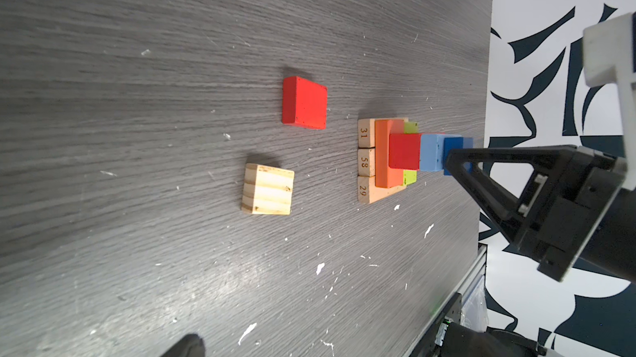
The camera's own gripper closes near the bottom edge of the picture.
Fingertips: closer than 9.4 inches to the red cube at column 303, row 93? -> yes
